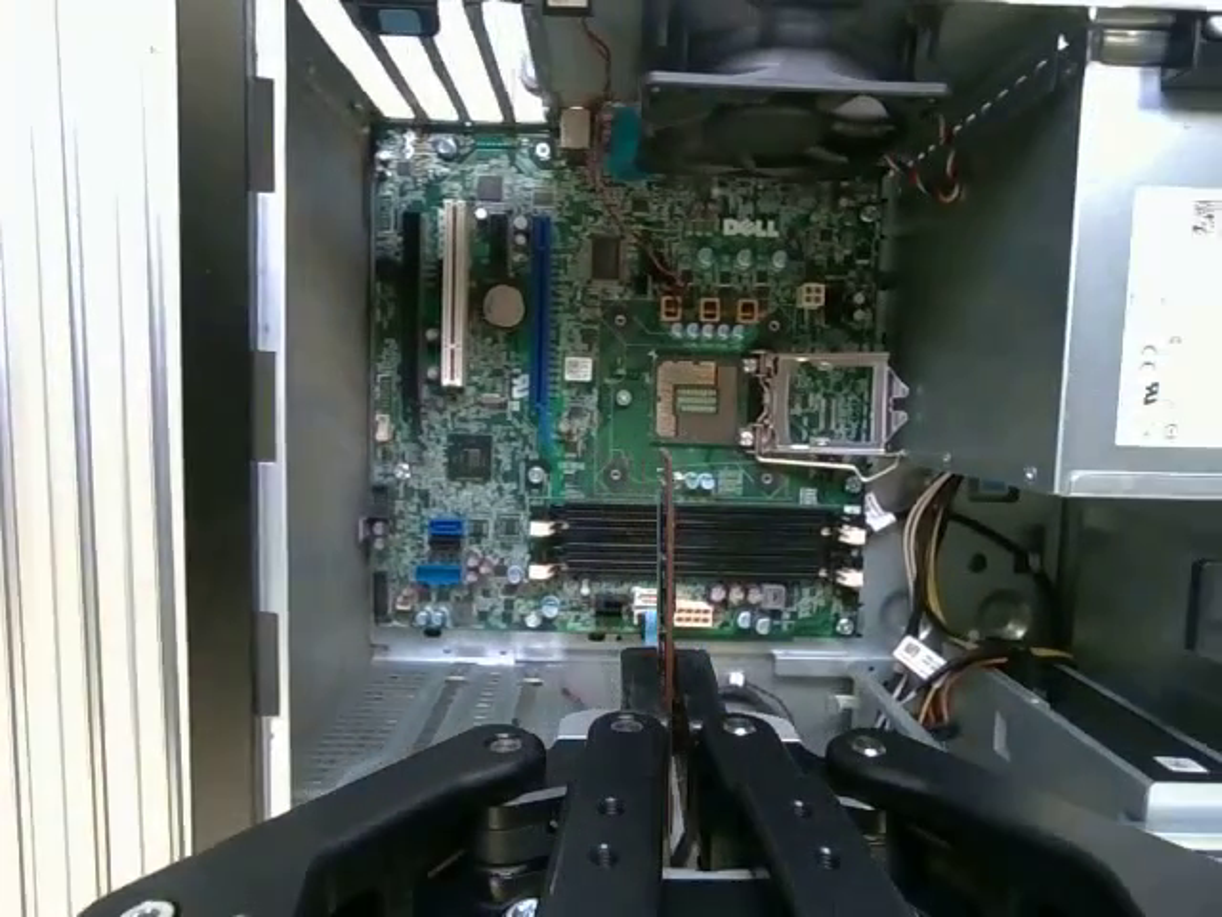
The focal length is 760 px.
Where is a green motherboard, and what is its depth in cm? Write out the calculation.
Position in the image: (600, 316)
Opposite edges: (614, 637), (630, 183)
Size in the image = √((630 - 614)² + (637 - 183)²) = 454 px
Real size ≈ 22.3 cm
Depth = focal length · real size / size in the image = 760 · 22.3 / 454 = 37.3 cm
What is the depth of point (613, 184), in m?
0.360
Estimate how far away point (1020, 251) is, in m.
0.254
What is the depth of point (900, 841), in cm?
10.3
